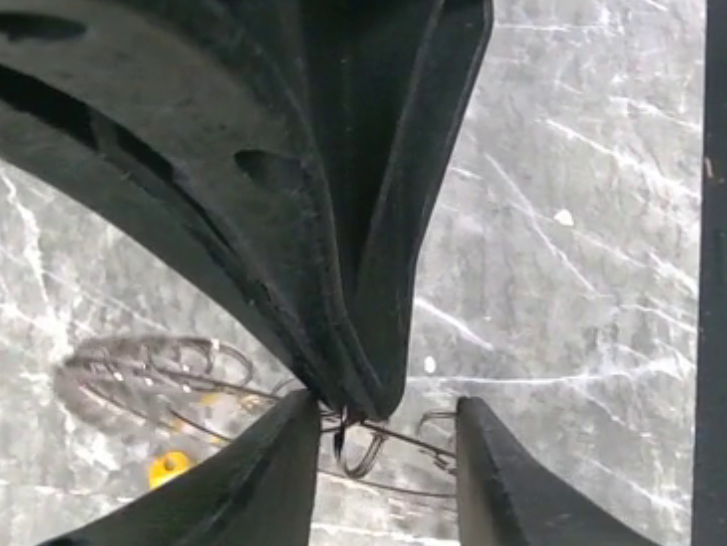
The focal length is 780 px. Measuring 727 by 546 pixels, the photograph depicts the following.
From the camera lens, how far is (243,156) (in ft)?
0.28

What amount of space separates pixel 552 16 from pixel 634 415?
0.760 ft

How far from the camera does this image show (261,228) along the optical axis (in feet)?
0.32

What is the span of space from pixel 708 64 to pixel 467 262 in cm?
18.5

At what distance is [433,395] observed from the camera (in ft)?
1.26

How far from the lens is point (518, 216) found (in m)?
0.41

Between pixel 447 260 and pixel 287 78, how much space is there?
33.4cm

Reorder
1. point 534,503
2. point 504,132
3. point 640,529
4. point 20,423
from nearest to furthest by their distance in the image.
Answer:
point 534,503, point 640,529, point 20,423, point 504,132

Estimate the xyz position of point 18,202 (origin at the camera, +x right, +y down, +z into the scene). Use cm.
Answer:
(-18.4, -3.7, 43.2)

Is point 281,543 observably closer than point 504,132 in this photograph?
Yes

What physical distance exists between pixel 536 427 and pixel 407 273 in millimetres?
257

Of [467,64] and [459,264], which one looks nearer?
[467,64]

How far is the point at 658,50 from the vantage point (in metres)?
0.44

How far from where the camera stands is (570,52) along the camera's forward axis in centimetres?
44.2

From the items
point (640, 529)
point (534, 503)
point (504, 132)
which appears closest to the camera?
point (534, 503)

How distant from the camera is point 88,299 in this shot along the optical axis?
41.1cm

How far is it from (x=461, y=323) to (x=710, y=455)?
13.9cm

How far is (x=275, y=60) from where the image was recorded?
0.243 feet

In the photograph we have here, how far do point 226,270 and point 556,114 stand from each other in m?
0.35

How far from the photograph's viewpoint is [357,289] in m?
0.12

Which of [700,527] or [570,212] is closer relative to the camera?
[700,527]

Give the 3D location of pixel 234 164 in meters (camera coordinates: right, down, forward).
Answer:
(-0.014, -0.011, 0.085)

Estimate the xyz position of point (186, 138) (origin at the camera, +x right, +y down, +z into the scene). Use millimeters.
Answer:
(-17, -13, 80)
